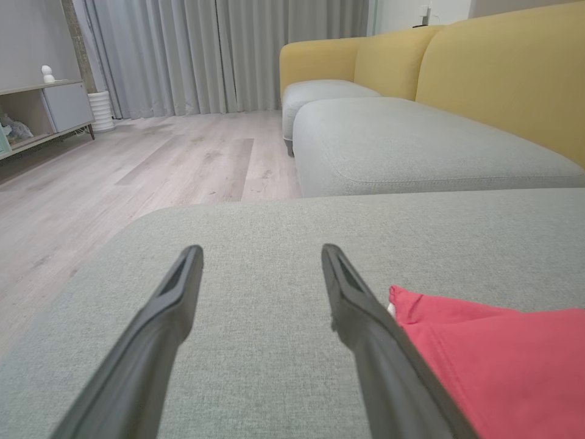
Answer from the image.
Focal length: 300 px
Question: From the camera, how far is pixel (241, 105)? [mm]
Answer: ~3519 millimetres.

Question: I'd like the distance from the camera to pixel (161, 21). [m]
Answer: ~3.049 metres.

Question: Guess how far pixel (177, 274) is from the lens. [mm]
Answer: ~88 millimetres.

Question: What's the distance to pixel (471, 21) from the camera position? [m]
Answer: ~1.225 metres.

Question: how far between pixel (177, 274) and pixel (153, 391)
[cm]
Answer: ~3.6 centimetres.

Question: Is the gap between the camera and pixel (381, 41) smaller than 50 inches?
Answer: No.

